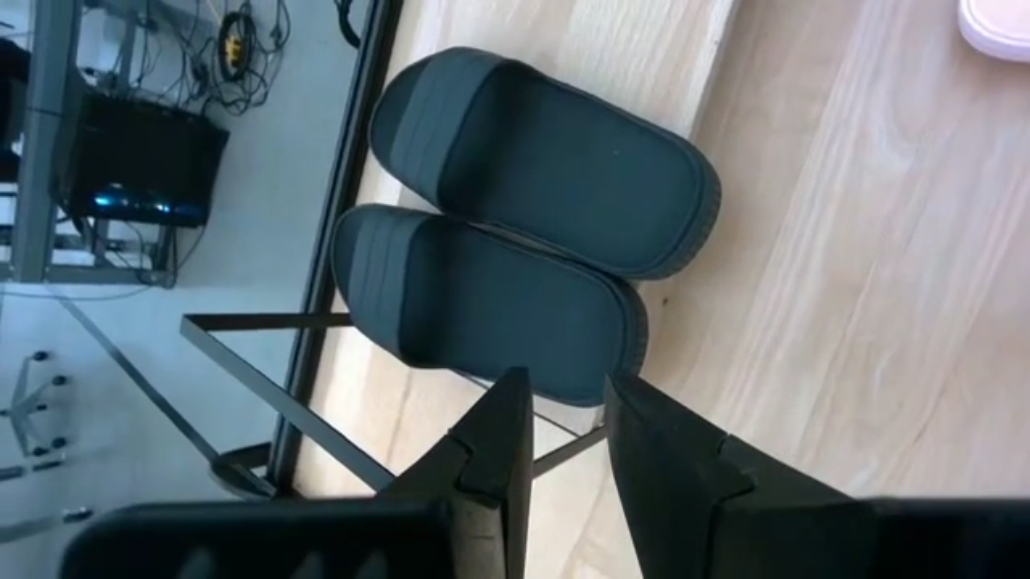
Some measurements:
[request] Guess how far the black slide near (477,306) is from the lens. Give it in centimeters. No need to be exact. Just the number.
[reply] 31
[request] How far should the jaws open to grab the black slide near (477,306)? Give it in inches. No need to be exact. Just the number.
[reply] 3
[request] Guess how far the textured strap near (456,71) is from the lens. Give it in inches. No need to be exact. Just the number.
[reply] 11
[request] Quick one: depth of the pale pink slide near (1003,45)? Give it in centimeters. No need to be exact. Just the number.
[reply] 22
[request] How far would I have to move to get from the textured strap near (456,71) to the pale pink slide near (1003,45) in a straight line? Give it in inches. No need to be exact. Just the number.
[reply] 10
